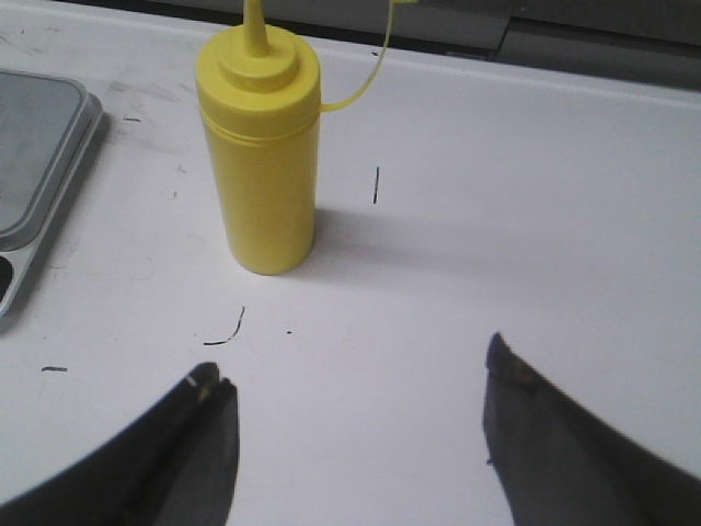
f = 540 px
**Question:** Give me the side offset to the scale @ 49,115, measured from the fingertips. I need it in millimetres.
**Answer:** Left by 221 mm.

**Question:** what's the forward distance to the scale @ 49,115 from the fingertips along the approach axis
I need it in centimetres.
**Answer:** 30.3 cm.

